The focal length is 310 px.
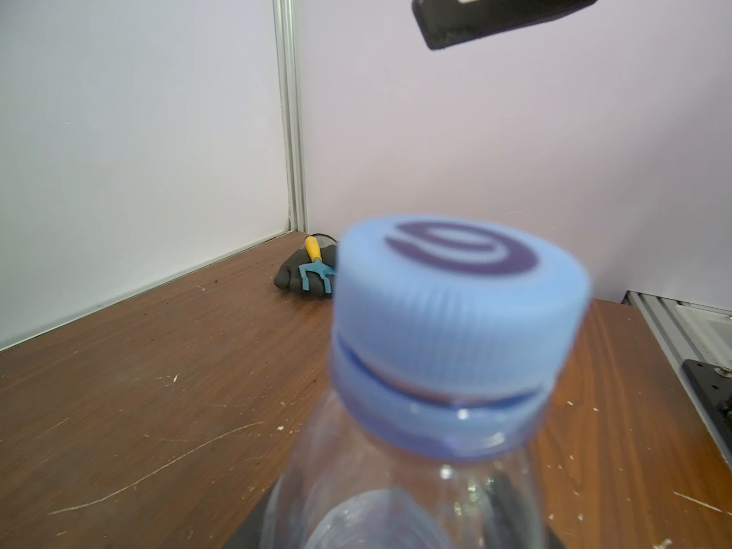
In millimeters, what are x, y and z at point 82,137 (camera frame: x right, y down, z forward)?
(-344, -155, 412)

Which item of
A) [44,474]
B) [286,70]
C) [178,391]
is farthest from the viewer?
[286,70]

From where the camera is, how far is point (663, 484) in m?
0.226

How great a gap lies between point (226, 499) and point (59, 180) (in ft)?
1.344

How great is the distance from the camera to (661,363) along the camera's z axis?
0.361 m

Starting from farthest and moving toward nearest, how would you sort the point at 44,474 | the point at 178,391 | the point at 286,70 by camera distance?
the point at 286,70 > the point at 178,391 > the point at 44,474

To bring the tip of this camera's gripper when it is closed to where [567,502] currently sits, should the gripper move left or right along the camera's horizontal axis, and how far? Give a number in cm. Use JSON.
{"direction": "right", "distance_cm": 14.8}

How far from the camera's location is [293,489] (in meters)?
0.080

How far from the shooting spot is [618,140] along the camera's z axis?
46.2 cm

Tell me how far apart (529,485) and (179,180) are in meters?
0.596

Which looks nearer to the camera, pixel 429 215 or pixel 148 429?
pixel 148 429

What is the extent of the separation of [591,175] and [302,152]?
56.2 cm

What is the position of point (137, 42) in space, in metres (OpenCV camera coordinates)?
(-0.295, -0.280, 0.443)

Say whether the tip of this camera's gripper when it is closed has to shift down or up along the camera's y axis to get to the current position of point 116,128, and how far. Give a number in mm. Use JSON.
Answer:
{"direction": "up", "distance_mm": 234}

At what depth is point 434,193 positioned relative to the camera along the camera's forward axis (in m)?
0.609

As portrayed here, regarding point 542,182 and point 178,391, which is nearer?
point 178,391

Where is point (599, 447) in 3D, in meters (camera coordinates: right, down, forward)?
(0.213, 0.147, 0.256)

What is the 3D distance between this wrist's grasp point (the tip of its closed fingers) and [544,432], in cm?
25.5

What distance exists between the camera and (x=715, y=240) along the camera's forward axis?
445 mm

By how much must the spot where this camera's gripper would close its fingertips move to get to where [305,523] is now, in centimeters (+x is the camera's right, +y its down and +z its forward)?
(-3.7, 6.2, 6.1)

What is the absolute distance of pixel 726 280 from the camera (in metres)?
0.453

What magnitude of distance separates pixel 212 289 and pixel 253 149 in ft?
0.938

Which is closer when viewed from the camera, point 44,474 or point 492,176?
point 44,474

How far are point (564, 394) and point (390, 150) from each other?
493mm

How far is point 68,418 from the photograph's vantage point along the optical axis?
0.285 meters

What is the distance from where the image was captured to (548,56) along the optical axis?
18.48 inches

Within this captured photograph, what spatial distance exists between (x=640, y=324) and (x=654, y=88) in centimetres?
31.6
